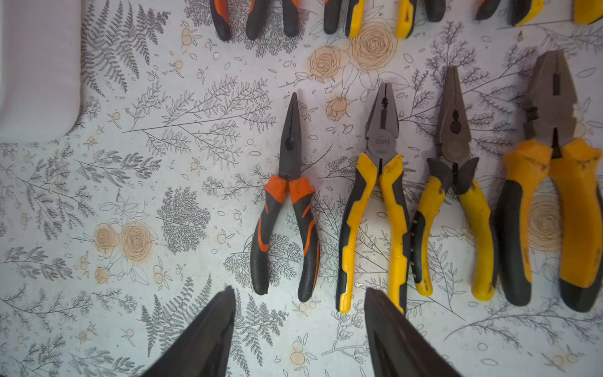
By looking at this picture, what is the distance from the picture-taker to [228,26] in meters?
0.196

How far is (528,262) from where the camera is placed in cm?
14.5

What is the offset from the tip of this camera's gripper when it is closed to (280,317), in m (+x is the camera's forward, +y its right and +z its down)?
(0.098, -0.015, 0.063)

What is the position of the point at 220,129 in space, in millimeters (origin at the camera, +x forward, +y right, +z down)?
(206, -74, -50)

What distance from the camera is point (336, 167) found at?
18.5 cm

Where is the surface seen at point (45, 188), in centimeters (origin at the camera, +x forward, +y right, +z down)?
(24.7, -29.3, 0.5)

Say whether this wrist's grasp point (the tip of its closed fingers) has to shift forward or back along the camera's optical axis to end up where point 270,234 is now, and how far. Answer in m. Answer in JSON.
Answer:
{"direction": "forward", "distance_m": 0.089}

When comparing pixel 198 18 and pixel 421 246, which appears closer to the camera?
pixel 421 246

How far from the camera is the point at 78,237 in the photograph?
23.7 centimetres

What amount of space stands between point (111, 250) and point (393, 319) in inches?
11.09

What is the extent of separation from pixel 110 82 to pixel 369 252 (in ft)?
1.026

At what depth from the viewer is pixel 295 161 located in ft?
0.591

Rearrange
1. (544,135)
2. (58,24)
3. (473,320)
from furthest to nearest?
(58,24), (473,320), (544,135)

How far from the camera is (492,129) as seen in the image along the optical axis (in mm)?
163

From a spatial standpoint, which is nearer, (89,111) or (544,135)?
(544,135)

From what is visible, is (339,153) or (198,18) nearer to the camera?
(339,153)

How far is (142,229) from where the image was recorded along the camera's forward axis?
222 millimetres

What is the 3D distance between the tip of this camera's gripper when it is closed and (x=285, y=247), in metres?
0.099

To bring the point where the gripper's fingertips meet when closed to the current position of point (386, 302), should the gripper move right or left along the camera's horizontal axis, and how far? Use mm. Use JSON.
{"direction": "right", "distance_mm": 35}

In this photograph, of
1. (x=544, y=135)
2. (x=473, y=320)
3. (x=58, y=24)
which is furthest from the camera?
(x=58, y=24)

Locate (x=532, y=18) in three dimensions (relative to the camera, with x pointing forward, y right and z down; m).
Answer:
(0.157, 0.176, -0.115)

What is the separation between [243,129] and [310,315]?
0.558ft

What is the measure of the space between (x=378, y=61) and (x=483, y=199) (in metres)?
0.128

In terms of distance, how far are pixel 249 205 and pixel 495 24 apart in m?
0.241

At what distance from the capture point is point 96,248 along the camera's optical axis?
232 mm

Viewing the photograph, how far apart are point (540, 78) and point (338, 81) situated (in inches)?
5.42

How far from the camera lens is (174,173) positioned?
0.705 ft
